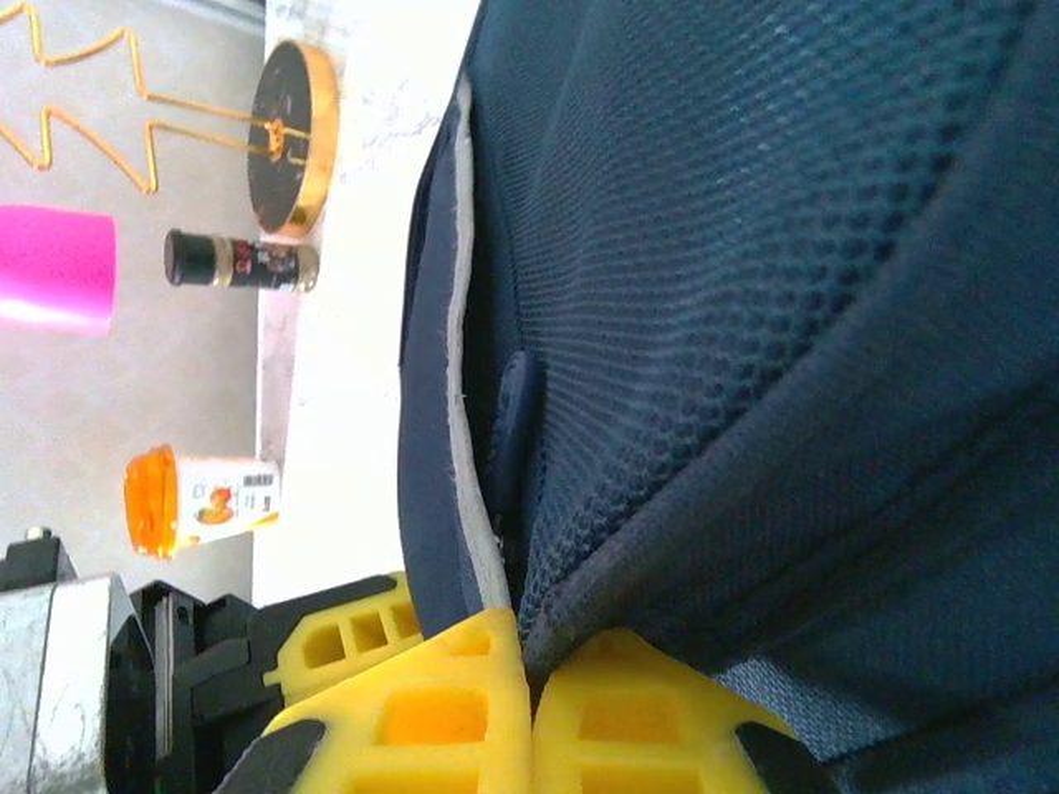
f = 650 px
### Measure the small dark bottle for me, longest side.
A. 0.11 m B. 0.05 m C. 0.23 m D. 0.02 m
A.

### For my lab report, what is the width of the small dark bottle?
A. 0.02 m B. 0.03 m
B.

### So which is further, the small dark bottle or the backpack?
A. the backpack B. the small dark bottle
B.

